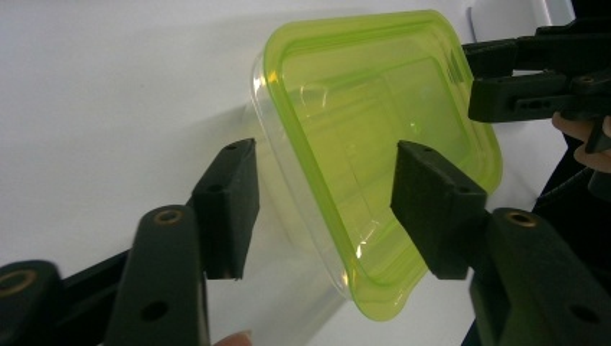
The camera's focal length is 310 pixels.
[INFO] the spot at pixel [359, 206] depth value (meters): 0.181
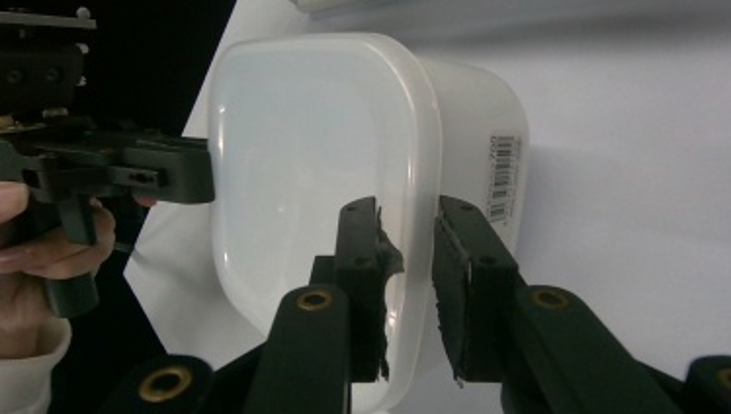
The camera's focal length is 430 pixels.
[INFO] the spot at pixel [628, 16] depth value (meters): 0.161
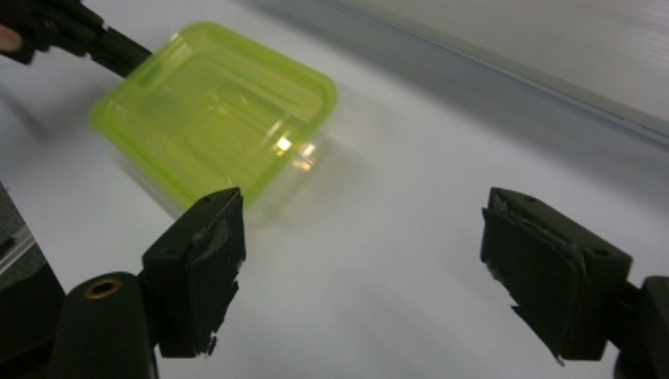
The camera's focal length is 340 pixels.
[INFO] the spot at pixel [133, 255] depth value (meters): 0.234
